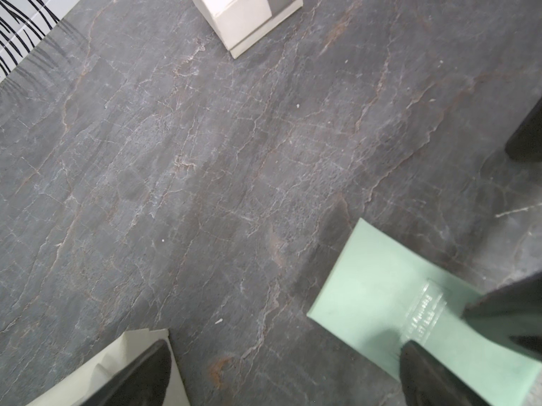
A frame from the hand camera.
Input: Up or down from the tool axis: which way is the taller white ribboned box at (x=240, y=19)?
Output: up
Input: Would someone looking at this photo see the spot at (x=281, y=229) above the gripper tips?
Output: yes
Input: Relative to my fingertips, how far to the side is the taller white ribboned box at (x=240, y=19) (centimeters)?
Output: 3.5 cm left
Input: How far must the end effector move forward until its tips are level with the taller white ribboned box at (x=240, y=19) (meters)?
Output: 0.162 m
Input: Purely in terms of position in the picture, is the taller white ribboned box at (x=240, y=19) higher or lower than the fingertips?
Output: higher
